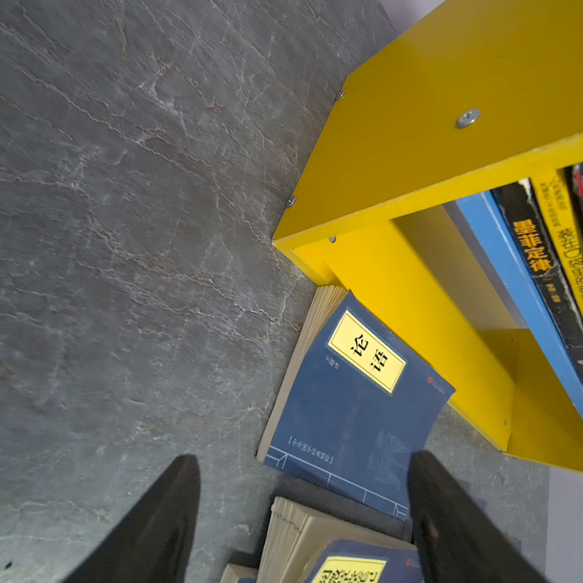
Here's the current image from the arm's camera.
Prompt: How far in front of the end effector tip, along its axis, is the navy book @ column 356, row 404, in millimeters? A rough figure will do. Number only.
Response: 139

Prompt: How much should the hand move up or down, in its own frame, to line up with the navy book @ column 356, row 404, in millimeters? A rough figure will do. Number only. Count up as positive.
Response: -116

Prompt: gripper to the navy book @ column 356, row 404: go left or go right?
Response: right

